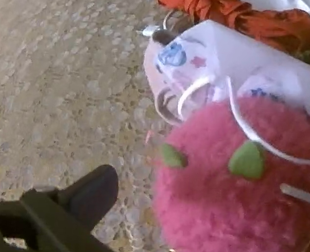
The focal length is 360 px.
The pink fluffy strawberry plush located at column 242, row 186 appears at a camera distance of 14.3 cm.
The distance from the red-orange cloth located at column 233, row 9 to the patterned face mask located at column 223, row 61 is 14.3 cm.
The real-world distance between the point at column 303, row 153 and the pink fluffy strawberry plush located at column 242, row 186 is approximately 3.3 cm.
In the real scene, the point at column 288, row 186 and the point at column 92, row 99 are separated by 22.0 cm, point to point.
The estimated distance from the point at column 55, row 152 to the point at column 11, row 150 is 5.2 cm.
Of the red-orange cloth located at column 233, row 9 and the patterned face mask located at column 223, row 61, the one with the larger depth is the red-orange cloth.
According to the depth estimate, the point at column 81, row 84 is 34.1 cm from the camera.
